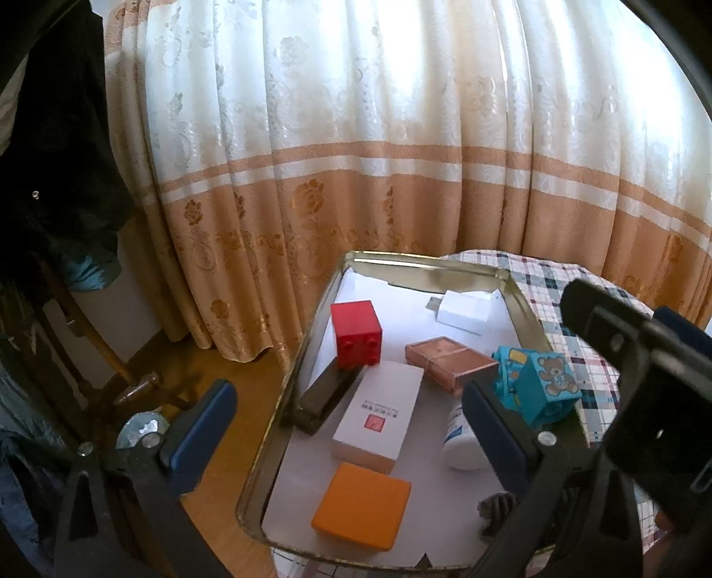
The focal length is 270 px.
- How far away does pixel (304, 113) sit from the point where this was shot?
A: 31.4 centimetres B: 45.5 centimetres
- B
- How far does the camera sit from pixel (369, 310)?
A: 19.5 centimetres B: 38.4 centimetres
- A
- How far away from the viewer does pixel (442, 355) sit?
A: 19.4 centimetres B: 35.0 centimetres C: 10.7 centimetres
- A
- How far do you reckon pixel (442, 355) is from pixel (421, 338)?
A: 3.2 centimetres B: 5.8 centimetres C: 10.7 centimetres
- B
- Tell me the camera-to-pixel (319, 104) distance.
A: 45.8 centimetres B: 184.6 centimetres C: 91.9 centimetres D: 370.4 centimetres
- A
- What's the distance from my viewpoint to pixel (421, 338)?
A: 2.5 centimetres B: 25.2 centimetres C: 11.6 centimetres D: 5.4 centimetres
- B
